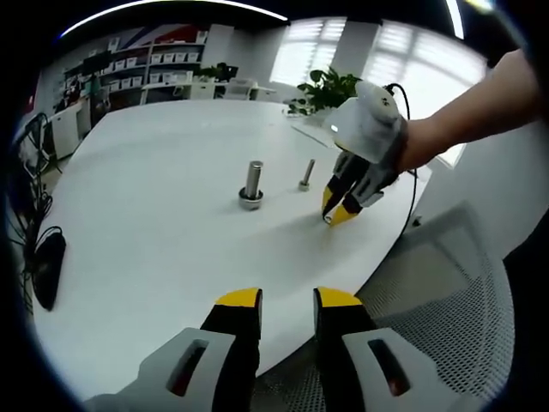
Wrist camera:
Which is at a greater distance from the camera, the spot at (265, 90) or the spot at (169, 156)? -> spot at (265, 90)
Determine whether the spot at (204, 63) is positioned farther from the camera than the spot at (304, 75). -> yes
The spot at (266, 285) or the spot at (220, 148), which one's closer? -> spot at (266, 285)
Tell me how far into the scene the spot at (276, 278) sits, measured from the camera. Measure in centimeters. -> 18.9
Q: distance between the spot at (276, 278) and the spot at (265, 90) in centimeters? -> 321.6
In the actual world, the spot at (169, 156) is how far from the spot at (204, 63) in centimeters? -> 509.2
